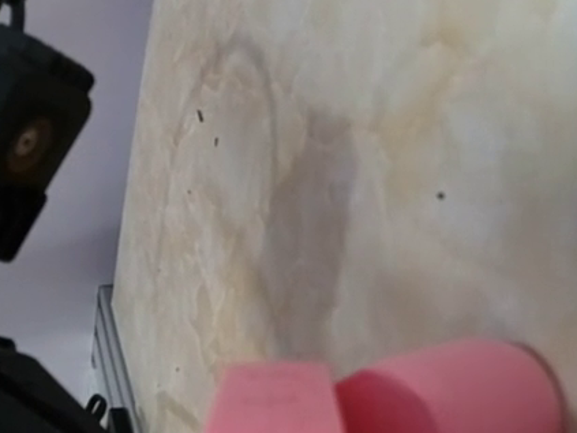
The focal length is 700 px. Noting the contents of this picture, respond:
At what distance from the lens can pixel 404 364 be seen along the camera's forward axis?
4.31 inches

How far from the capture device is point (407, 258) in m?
0.158

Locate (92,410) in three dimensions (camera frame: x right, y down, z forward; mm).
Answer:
(-126, 125, 430)

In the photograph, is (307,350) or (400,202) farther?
(307,350)

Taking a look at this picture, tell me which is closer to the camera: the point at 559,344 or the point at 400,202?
the point at 559,344

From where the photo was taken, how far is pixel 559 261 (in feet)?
0.380

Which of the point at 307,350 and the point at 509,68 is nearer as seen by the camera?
the point at 509,68

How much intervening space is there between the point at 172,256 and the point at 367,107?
0.639 feet

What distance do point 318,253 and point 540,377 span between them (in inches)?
3.70

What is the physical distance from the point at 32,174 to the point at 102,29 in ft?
0.976

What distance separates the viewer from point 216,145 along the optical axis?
28.7cm

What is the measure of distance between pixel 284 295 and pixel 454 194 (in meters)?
0.090

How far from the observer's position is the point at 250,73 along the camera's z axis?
9.96 inches

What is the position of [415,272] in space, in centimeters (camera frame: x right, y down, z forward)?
(2.9, 1.3, 15.5)

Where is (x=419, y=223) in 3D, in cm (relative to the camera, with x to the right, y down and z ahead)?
(2.9, 0.2, 15.4)

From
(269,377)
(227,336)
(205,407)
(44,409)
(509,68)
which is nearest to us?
(269,377)

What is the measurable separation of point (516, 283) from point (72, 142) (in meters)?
0.110

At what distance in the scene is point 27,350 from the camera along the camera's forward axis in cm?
54.8

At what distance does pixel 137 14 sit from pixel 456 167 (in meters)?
0.344

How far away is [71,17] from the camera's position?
0.420 metres

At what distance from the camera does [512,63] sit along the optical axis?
0.127m

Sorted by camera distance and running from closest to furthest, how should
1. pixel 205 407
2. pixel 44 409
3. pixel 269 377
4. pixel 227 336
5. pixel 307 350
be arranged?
pixel 269 377, pixel 44 409, pixel 307 350, pixel 227 336, pixel 205 407

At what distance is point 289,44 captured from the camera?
0.221 metres
